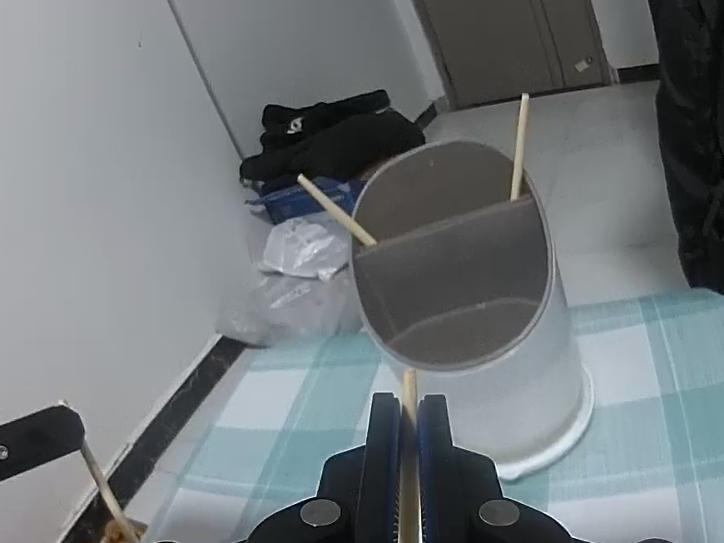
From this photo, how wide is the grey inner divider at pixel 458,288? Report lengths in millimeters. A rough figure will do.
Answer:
102
